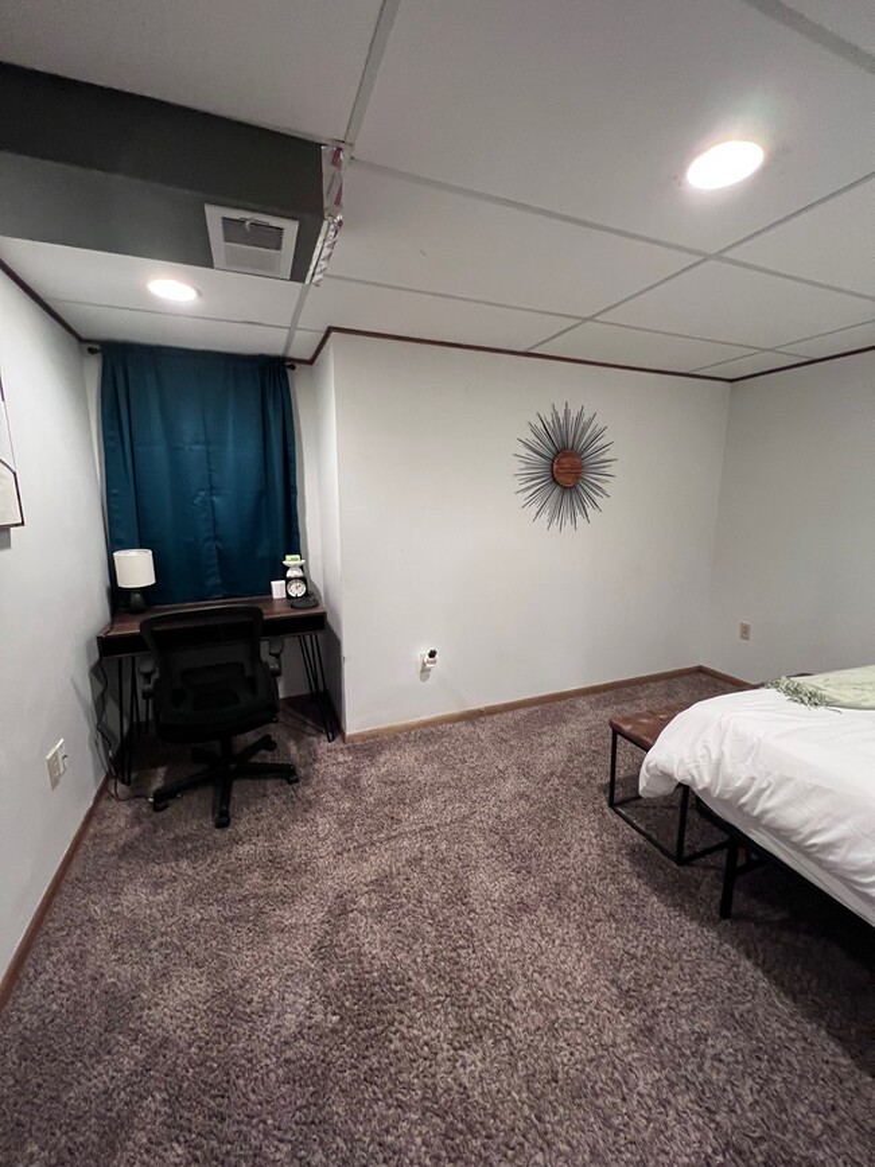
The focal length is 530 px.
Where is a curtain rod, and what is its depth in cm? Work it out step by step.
Location: (96, 350)
Edges: (85, 347), (295, 366)
Span in the image = sqrt((295 - 85)**2 + (366 - 347)**2) = 211 px
Physical span ~ 120.0 cm
Distance from the camera = focal length * physical span / span in the image = 530 * 120.0 / 211 = 301.4 cm
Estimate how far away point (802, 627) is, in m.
3.719
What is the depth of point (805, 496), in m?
3.657
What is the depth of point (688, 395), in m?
3.938
